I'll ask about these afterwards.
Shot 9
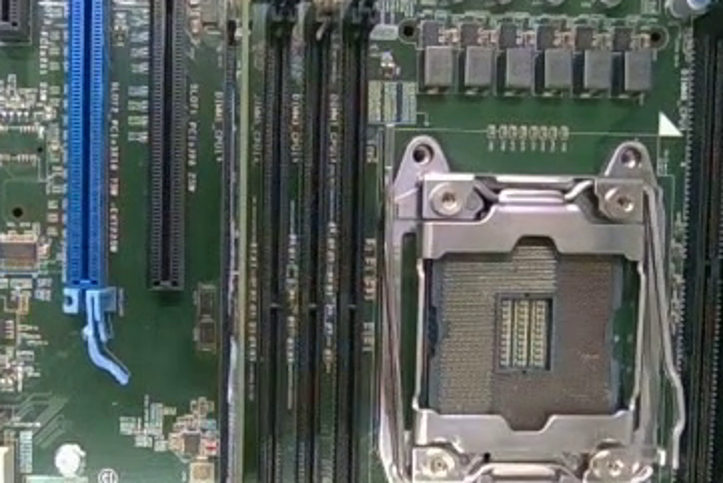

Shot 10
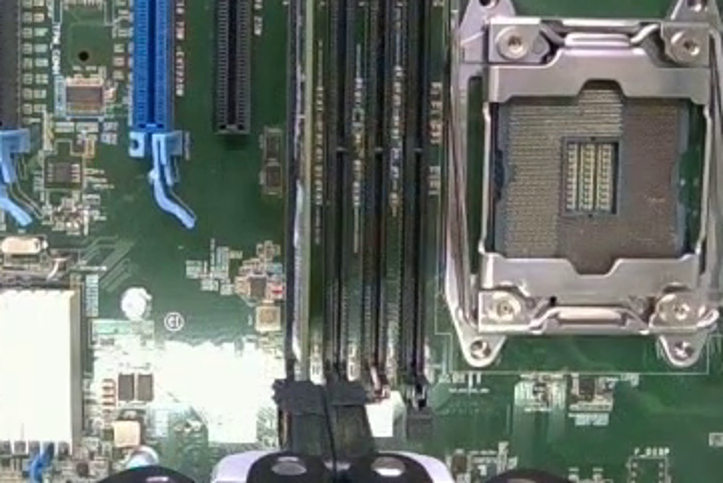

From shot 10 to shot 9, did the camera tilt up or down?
up
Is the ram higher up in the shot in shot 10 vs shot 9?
yes
